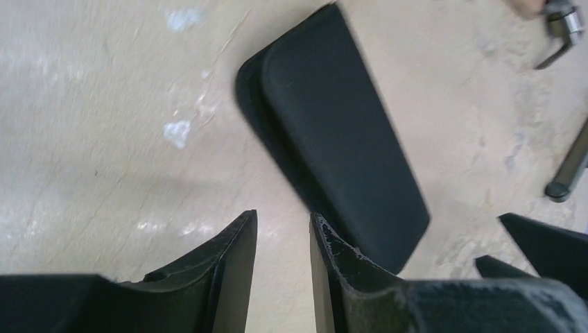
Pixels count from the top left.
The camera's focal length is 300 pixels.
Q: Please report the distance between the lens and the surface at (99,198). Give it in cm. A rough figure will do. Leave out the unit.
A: 18
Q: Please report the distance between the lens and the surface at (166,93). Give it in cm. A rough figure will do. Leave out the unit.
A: 18
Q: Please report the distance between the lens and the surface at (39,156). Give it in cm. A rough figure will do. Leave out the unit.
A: 16
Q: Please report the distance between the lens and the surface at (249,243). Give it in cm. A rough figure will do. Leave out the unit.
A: 12
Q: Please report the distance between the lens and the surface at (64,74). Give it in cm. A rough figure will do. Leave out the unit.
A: 16
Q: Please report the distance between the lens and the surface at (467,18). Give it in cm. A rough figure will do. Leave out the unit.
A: 31
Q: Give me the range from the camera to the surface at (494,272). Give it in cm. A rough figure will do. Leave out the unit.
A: 21
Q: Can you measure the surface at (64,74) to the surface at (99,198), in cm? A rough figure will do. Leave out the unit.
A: 7
